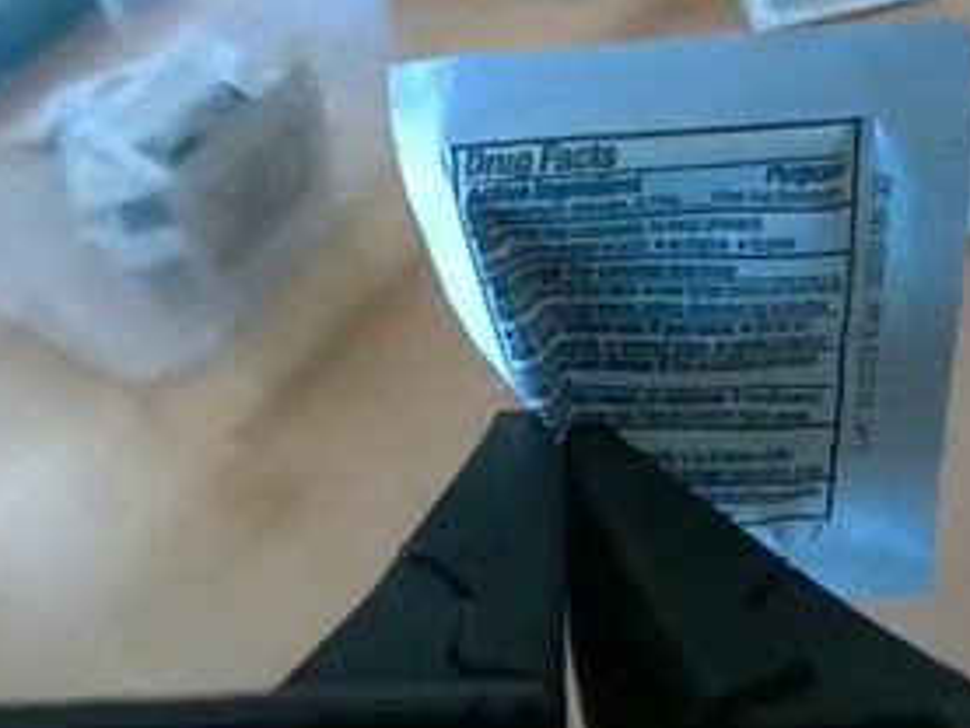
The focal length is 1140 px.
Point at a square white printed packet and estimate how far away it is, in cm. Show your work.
Position in the image: (719, 316)
Endpoints: (456, 313), (961, 313)
Size in pixels = 961 - 456 = 505 px
Physical size: about 4.5 cm
Distance = focal length * physical size / size in pixels = 1140 * 4.5 / 505 = 10.2 cm
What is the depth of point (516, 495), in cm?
8.8
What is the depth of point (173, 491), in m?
0.280
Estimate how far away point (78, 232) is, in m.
0.314
